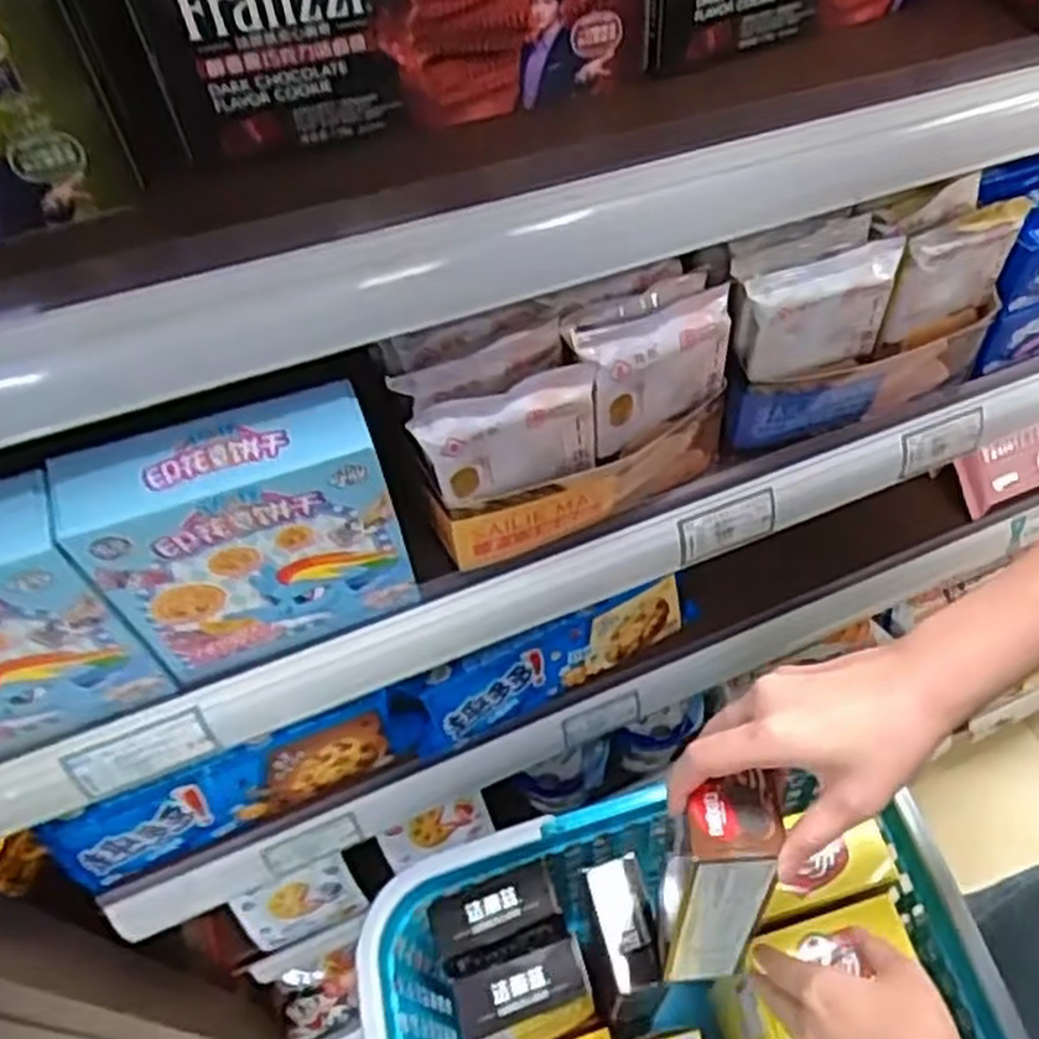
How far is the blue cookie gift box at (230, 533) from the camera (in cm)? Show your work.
Endpoints: (56, 543), (374, 444)
Physical span ≈ 15.3 cm
Span in pixels = √((374 - 56)² + (543 - 444)²) = 333 px
Focal length ≈ 930 px
Depth = focal length × physical span / span in pixels = 930 × 15.3 / 333 = 42.7 cm
